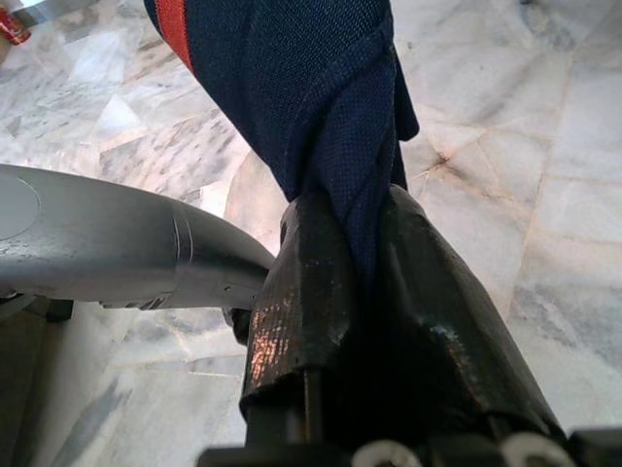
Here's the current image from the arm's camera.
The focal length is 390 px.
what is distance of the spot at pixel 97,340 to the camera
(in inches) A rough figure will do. 36 inches
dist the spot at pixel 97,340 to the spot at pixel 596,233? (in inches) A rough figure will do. 43 inches
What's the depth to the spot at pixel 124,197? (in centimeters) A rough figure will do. 28 centimeters
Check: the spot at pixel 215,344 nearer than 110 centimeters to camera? Yes
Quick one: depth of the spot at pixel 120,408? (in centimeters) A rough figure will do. 83 centimeters
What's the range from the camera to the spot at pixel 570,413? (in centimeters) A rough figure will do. 61 centimeters
